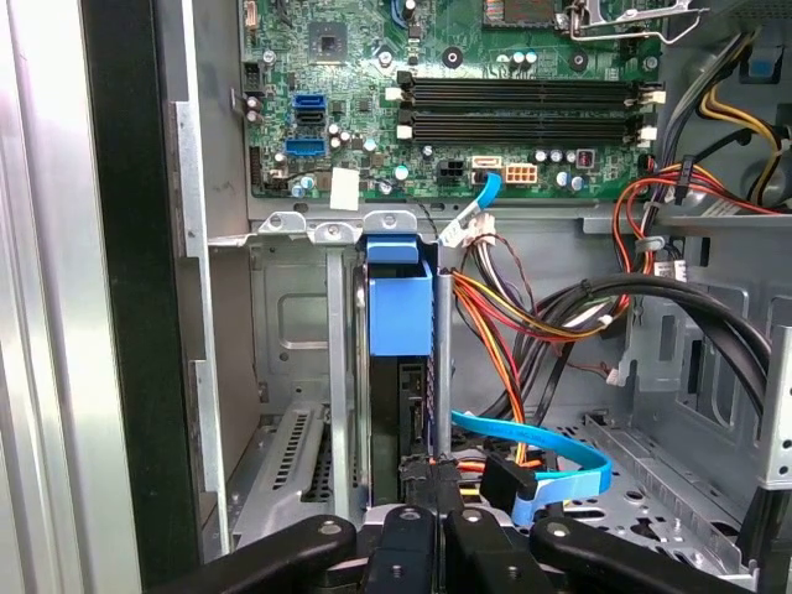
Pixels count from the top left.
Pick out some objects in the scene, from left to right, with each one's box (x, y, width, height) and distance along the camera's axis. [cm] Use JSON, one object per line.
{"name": "green motherboard", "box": [241, 0, 420, 202], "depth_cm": 28.4}
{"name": "blue plastic drive caddy", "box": [366, 235, 67, 121], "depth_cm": 16.4}
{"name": "black ram slot", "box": [398, 73, 242, 37], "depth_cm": 28.2}
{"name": "black ram slot", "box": [412, 114, 223, 30], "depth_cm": 28.6}
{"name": "red and yellow wires", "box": [453, 271, 152, 72], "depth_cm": 25.5}
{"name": "red and yellow wires", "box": [454, 285, 71, 179], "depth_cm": 25.9}
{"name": "black cable bundle", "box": [483, 273, 287, 153], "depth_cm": 21.3}
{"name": "red and yellow wires", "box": [611, 165, 169, 108], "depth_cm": 26.6}
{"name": "black cable bundle", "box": [644, 33, 107, 202], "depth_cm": 27.9}

